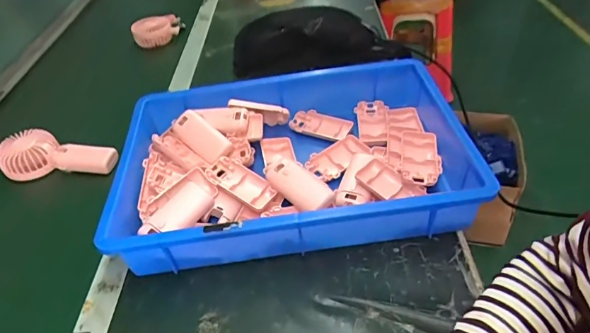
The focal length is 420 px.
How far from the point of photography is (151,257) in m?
0.470

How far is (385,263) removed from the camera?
485 millimetres

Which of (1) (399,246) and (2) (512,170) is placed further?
(2) (512,170)

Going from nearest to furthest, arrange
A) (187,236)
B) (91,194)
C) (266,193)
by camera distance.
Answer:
(187,236), (266,193), (91,194)

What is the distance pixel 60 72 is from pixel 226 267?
2.216 feet

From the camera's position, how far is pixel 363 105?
2.278 ft

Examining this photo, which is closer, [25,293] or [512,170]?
[25,293]

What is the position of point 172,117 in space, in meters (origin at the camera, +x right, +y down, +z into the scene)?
(-0.190, -0.075, 0.655)

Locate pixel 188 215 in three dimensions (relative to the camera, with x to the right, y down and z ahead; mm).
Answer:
(-132, 61, 524)

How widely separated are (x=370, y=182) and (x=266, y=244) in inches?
6.02

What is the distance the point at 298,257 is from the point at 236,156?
18.5 centimetres

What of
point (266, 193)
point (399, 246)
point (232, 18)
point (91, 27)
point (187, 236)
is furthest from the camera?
point (232, 18)

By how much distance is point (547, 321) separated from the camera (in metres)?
0.343

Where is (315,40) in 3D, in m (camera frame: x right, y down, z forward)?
(0.041, -0.258, 0.867)

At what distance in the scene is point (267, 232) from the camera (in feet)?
1.473

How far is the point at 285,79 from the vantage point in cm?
65.4

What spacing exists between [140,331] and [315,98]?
419 millimetres

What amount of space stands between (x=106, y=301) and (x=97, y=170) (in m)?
0.254

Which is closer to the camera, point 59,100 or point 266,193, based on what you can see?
point 266,193

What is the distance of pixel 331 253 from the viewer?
1.645 feet

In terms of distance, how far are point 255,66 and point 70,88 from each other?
44.3 cm

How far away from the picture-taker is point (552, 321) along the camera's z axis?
0.344 metres

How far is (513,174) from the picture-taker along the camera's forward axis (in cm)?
125.8
